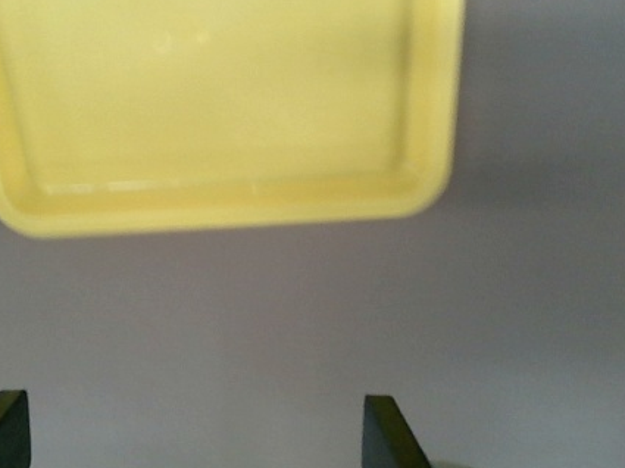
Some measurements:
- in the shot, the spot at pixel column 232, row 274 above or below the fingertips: above
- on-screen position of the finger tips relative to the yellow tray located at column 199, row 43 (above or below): below
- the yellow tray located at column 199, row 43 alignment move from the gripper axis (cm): left by 1.4; up by 13.9
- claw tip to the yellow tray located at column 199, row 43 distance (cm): 28.6
